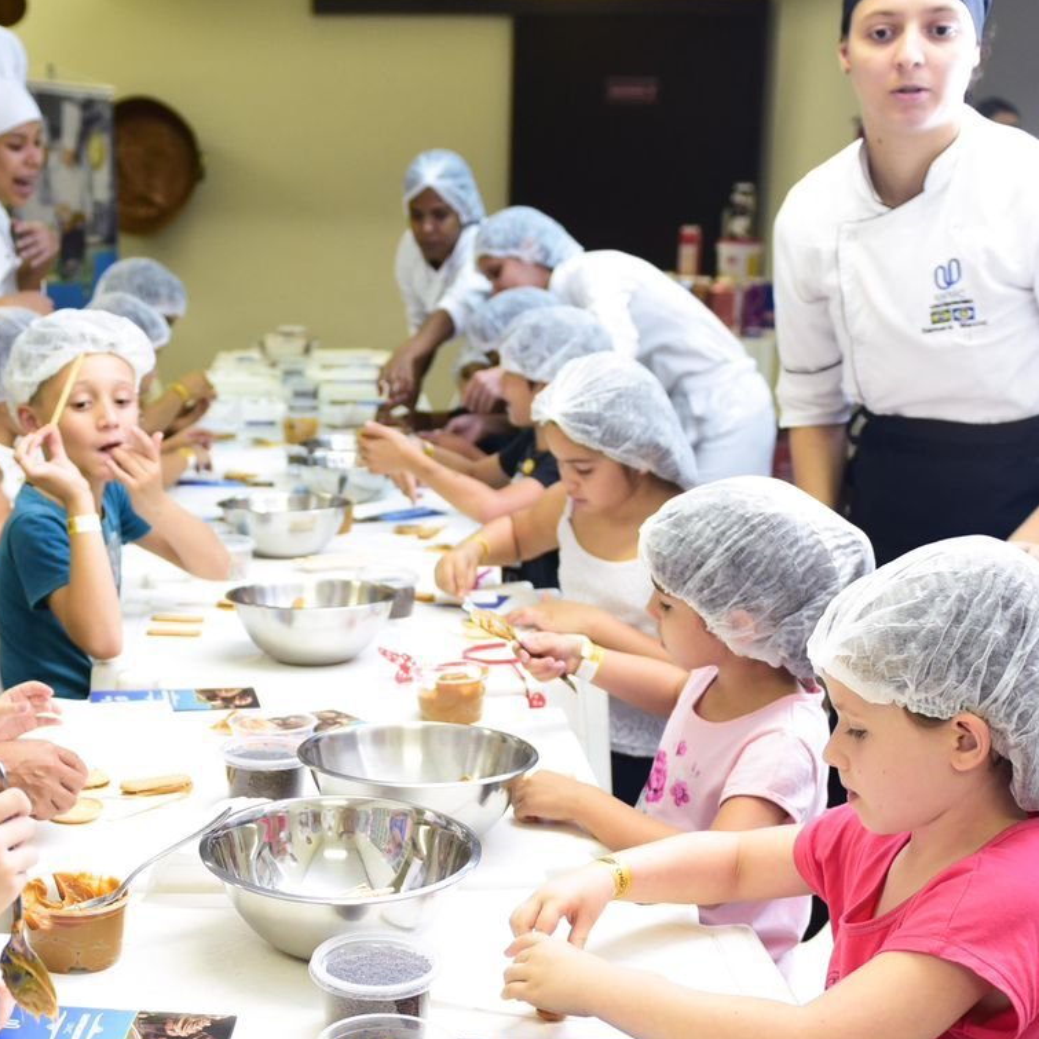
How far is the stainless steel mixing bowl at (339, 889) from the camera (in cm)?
188.6
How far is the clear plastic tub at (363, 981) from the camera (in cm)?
157.1
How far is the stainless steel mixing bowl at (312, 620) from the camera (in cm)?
281.2
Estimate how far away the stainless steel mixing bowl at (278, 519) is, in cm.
377.3
